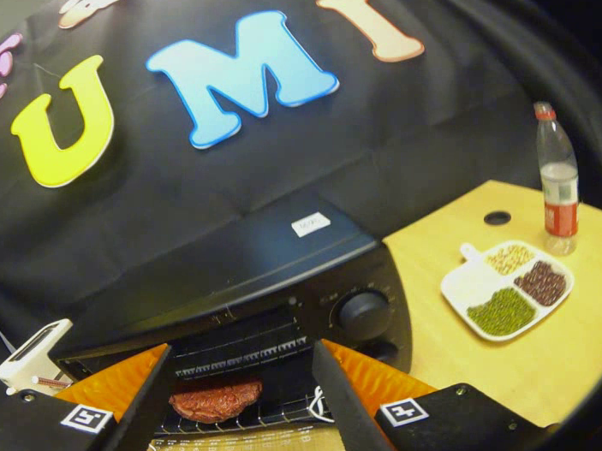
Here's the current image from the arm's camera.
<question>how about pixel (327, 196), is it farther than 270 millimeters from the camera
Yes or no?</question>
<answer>Yes.</answer>
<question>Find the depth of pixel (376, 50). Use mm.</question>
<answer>450 millimeters.</answer>
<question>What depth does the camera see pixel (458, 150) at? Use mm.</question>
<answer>513 millimeters.</answer>
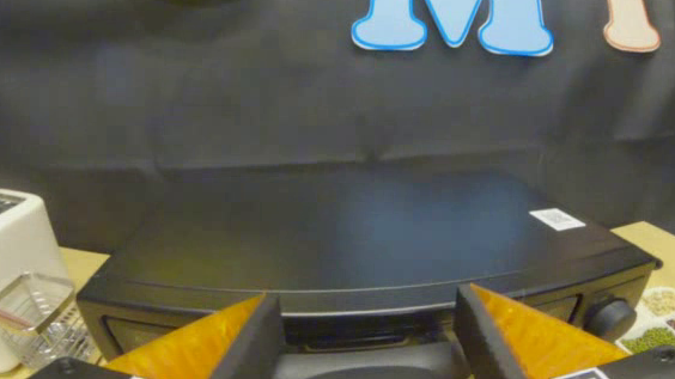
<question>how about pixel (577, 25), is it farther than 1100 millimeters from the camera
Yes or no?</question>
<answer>No.</answer>
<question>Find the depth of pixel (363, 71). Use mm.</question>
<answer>506 millimeters.</answer>
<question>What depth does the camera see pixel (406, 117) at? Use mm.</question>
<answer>534 millimeters.</answer>
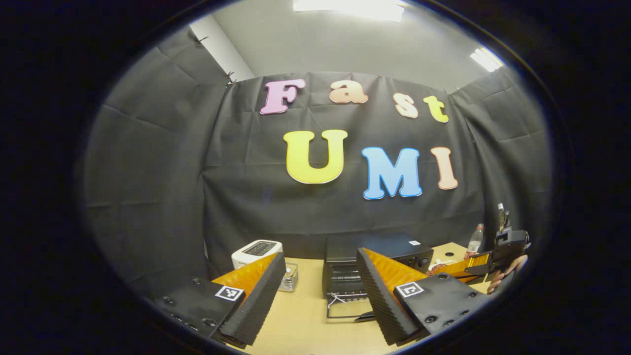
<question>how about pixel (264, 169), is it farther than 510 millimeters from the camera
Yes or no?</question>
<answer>Yes.</answer>
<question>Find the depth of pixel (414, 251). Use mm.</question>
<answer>373 millimeters.</answer>
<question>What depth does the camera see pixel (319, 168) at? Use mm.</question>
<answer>820 millimeters.</answer>
